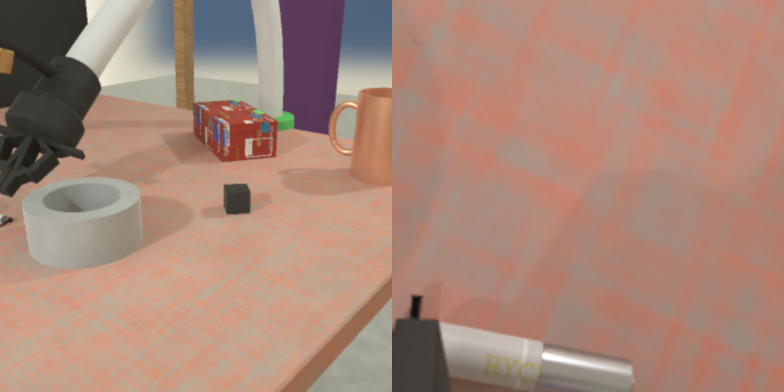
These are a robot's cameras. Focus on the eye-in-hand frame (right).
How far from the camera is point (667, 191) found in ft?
0.580

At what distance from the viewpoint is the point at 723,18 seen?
0.620 ft

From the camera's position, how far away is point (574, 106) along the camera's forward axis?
6.93 inches

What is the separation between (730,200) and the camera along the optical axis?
0.590ft

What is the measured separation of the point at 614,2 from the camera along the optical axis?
0.602ft

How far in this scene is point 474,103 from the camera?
0.171m

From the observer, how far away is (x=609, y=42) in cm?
18.1
